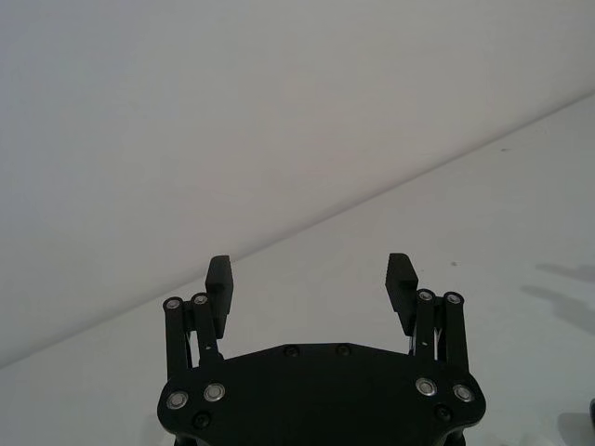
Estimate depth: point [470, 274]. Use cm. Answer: 33.2 centimeters
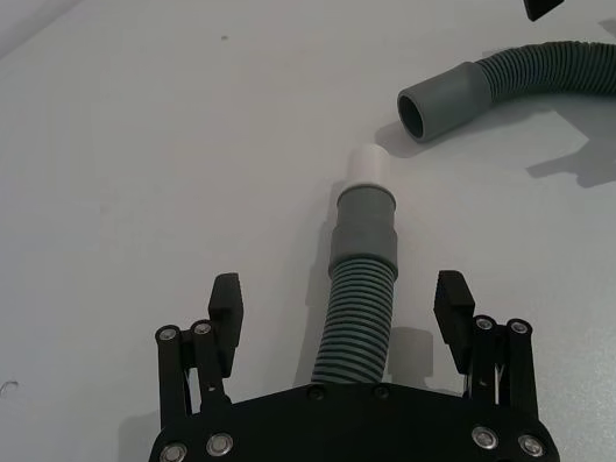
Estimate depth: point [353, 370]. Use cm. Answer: 15.3 centimeters
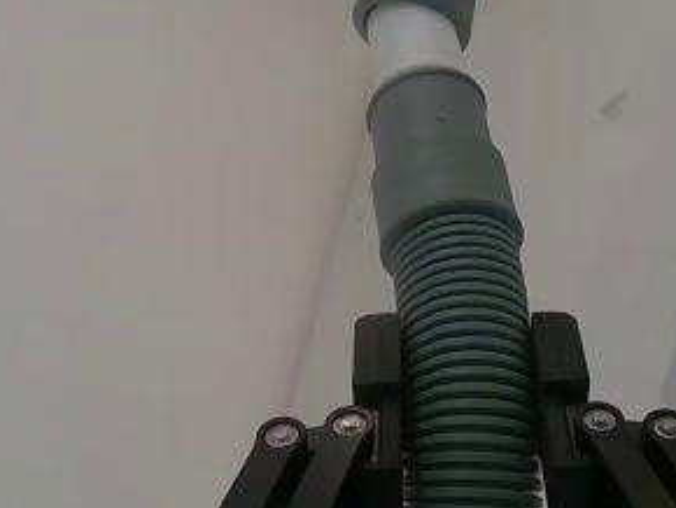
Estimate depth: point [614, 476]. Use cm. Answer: 12.8 centimeters
